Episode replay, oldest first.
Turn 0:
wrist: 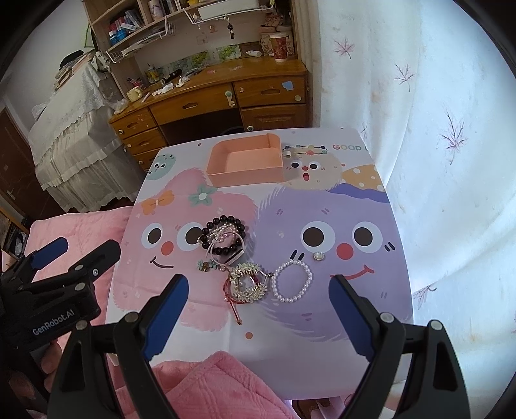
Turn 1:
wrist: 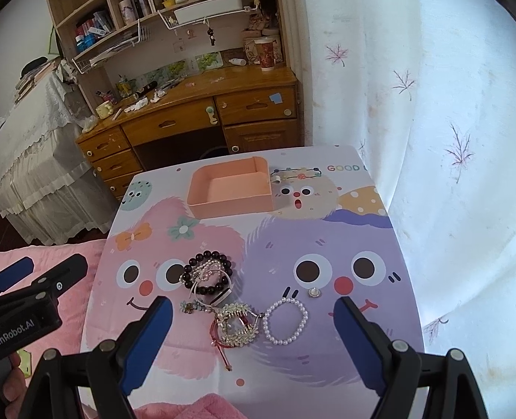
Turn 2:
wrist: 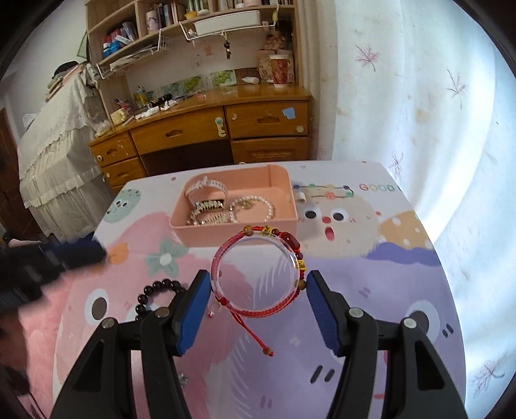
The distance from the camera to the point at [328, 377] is 14.9 centimeters.
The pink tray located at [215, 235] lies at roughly 26.4 centimeters from the camera.
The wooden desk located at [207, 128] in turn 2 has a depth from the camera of 75.0 centimeters.
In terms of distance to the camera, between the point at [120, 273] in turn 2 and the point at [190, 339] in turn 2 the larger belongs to the point at [120, 273] in turn 2.
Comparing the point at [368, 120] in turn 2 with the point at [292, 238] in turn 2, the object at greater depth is the point at [368, 120] in turn 2.
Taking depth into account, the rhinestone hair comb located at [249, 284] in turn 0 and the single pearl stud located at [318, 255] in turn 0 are 13.5 centimeters apart.
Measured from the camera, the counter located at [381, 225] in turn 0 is 35.1 centimeters away.
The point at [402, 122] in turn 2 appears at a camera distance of 26.7 centimeters.
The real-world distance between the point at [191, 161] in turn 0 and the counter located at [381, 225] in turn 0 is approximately 52.4 centimeters.
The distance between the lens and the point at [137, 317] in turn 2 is 20.9 centimeters.
